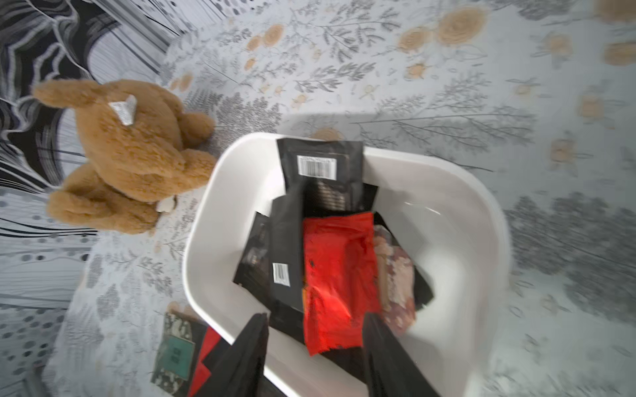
Q: How far is pixel (482, 189) from where the picture was taken? Reply in plain English.
A: Looks like 12.2 centimetres.
Q: Can you tell me which is farther away, pixel (184, 296) or pixel (387, 42)? Reply in plain English.
A: The farther one is pixel (184, 296).
Q: In terms of depth, which comes first from the camera: pixel (273, 334) or pixel (353, 150)? Reply in plain English.
A: Pixel (353, 150), by the look of it.
Q: Tell me how far into the scene pixel (262, 20) sits, measured from the camera. Reply in plain English.
A: It's 37.2 centimetres away.
Q: Depth estimate for pixel (146, 238), please. Reply in plain English.
A: It's 37.6 centimetres away.
